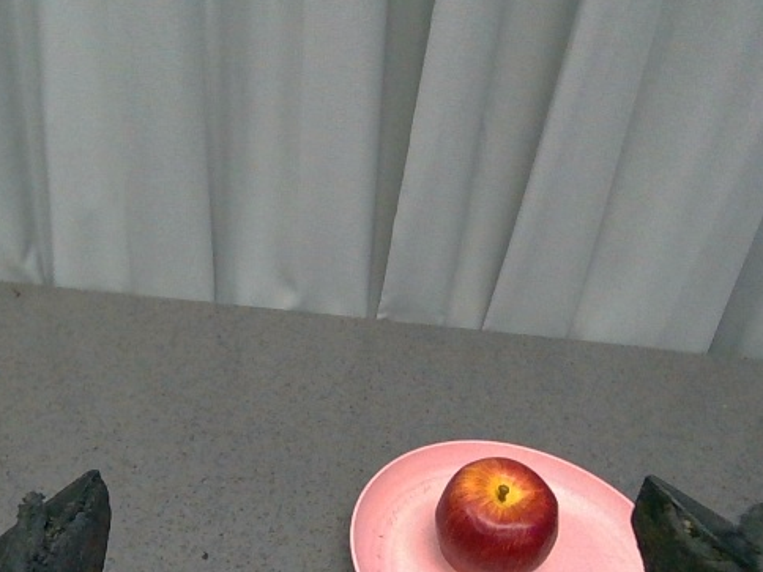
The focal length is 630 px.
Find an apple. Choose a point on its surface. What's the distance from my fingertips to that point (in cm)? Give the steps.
Where the fingertips would meet: pixel (371, 494), depth ≈ 10.2 cm
Apple: pixel (495, 512), depth ≈ 39.7 cm
Forward = object depth - fingertip depth = 39.7 - 10.2 = 29.5 cm
Right of the fingertips ≈ 10.8 cm
Down from the fingertips ≈ 6.6 cm
Straight-line distance = √(forward² + right² + down²) = √(29.5² + 10.8² + 6.6²) = 32.1 cm
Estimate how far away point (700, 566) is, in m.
0.084
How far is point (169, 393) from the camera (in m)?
0.610
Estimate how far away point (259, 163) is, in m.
0.687
